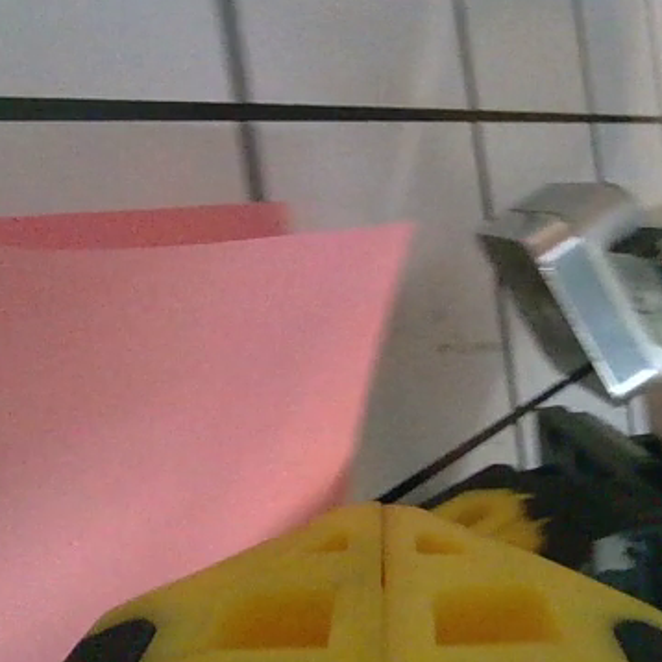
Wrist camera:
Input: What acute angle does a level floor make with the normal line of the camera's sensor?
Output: 43 deg
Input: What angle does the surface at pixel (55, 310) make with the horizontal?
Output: 0 deg
